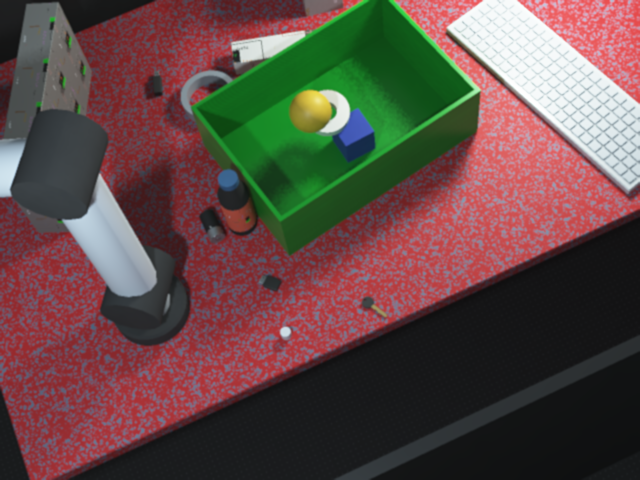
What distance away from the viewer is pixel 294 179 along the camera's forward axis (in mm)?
1718

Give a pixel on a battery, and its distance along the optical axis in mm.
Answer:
(212, 226), 1666 mm

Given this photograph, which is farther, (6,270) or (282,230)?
(6,270)

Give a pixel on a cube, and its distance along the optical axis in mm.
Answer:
(355,137), 1681 mm

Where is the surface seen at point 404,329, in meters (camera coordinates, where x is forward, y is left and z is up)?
(2.306, -0.188, -0.199)

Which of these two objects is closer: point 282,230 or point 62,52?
point 282,230

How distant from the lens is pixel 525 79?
1.747m

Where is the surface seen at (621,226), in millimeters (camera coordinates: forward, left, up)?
(2370, -688, 31)

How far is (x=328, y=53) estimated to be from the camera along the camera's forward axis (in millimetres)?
1767

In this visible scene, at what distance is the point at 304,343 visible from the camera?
1.590 m

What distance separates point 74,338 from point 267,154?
1.430 feet

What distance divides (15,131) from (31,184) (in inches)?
17.09

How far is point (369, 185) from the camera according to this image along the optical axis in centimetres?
164.0

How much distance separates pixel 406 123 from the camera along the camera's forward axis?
1746mm

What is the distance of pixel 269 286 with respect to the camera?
5.348ft

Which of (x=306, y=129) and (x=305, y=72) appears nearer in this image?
(x=306, y=129)

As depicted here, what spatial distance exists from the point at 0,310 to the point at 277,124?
547 mm

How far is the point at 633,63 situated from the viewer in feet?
5.781

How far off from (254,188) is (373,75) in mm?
354
